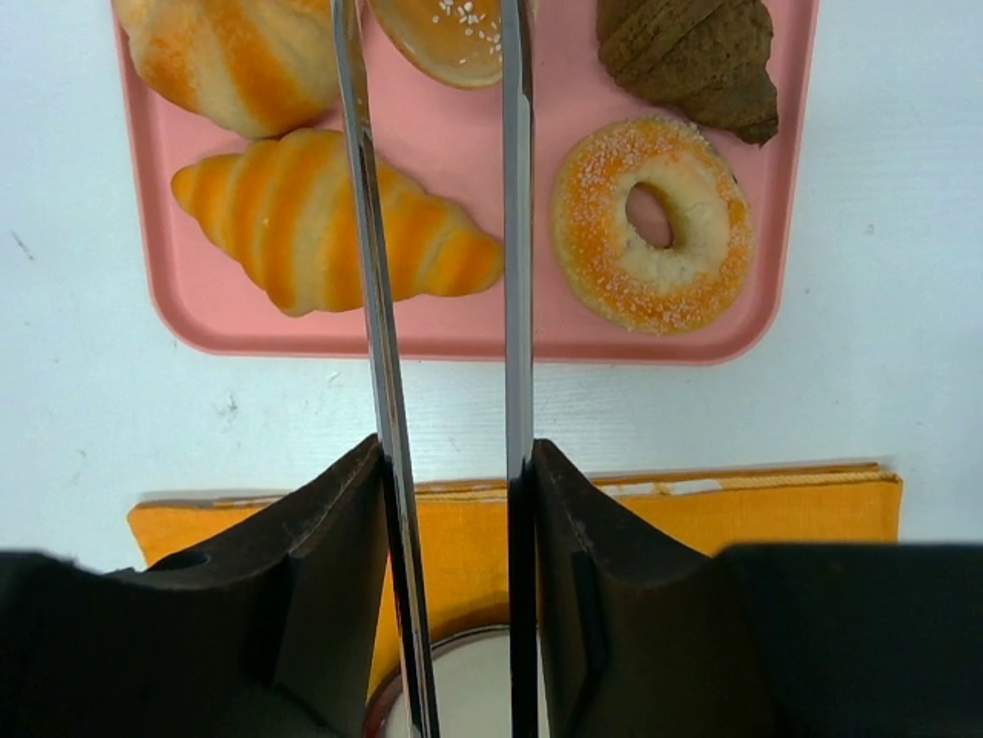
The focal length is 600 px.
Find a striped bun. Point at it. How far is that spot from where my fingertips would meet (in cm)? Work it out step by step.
Where the fingertips would meet: pixel (463, 447), depth: about 14.9 cm
Striped bun: pixel (231, 62), depth: about 22.9 cm
Forward = object depth - fingertip depth = 22.9 - 14.9 = 8.0 cm
Right of the fingertips: about -9.2 cm
Down from the fingertips: about -13.9 cm
Straight-line distance = sqrt(forward^2 + right^2 + down^2) = sqrt(8.0^2 + (-9.2)^2 + (-13.9)^2) = 18.5 cm
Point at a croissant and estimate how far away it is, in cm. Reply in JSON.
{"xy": [330, 231], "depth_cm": 24.6}
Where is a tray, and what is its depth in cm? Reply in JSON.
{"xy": [461, 315], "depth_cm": 30.0}
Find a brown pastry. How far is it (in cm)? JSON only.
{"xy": [691, 62], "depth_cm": 22.8}
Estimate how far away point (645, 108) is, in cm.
26.4
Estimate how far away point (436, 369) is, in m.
0.311
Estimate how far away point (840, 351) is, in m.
0.295
